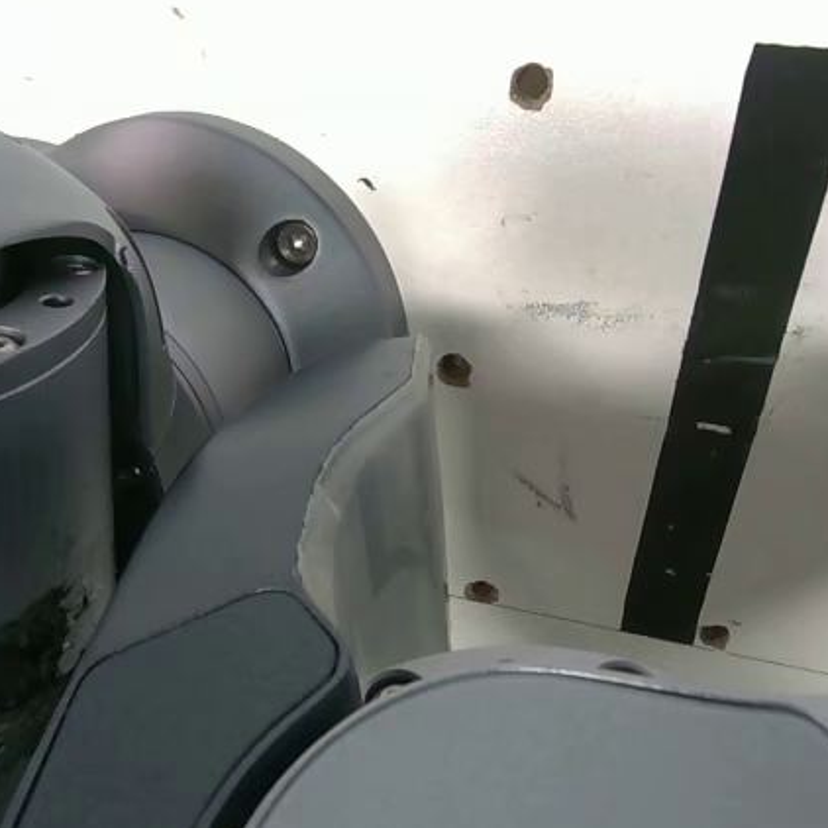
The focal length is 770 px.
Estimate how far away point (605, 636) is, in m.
0.218
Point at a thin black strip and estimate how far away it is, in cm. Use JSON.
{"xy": [740, 338], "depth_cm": 16.8}
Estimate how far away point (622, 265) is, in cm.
16.7
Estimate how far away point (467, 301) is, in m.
0.179
